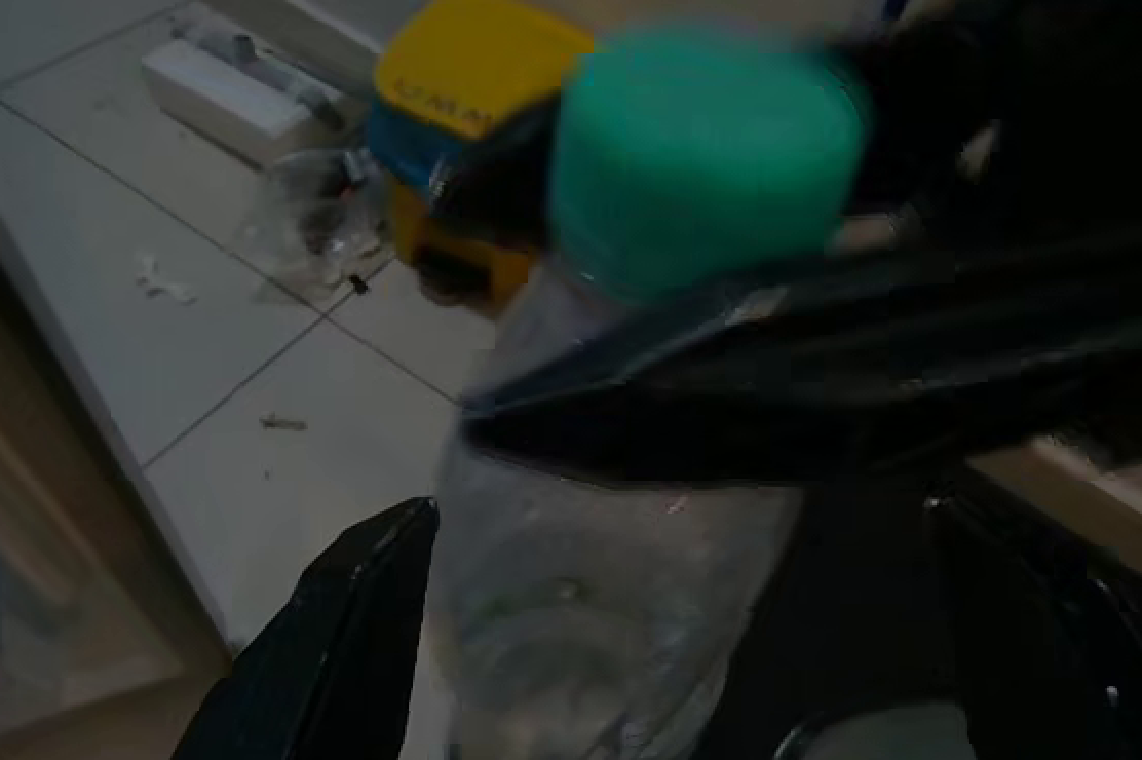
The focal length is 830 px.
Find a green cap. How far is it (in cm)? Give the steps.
Pixel: (711, 144)
Opposite edges: (555, 146), (847, 193)
Span in the image = √((847 - 555)² + (193 - 146)²) = 296 px
True span ≈ 2.9 cm
Distance = focal length × true span / span in the image = 830 × 2.9 / 296 = 8.1 cm
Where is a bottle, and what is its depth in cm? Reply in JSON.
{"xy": [588, 606], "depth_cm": 12.9}
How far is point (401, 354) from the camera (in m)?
1.044
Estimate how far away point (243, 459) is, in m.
0.923
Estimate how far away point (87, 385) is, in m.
0.411
